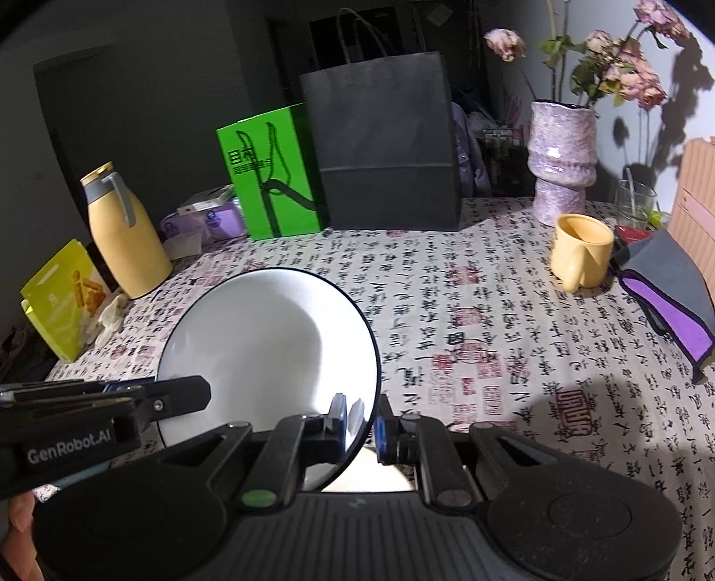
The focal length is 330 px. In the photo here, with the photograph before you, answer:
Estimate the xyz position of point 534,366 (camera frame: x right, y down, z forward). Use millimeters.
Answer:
(200, 50, 340)

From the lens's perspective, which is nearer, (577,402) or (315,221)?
(577,402)

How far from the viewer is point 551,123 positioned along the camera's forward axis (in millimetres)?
430

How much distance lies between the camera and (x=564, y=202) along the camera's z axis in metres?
0.514

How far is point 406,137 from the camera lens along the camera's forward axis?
50.6 centimetres

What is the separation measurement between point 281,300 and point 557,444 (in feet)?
0.922

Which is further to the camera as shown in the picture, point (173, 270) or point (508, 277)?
point (173, 270)

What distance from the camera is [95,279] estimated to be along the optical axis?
0.615m

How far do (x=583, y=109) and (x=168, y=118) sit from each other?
3208mm

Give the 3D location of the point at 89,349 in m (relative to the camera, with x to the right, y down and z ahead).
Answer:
(-0.588, 0.058, 0.547)

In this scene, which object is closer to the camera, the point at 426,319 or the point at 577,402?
the point at 577,402

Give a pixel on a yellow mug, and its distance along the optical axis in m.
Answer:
(579, 253), 0.366 m

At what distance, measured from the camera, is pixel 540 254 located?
49.9 cm

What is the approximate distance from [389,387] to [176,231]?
2.367ft

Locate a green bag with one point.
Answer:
(273,174)

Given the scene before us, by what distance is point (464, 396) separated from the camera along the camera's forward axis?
334 millimetres

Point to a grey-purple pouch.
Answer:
(670,304)

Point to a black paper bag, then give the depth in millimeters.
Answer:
[384,143], 528 millimeters

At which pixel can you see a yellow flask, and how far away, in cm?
(123, 233), 57.2 cm

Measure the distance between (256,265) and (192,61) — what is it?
2822 mm

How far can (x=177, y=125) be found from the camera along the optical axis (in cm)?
230.4

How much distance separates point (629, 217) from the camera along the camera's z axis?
18.59 inches
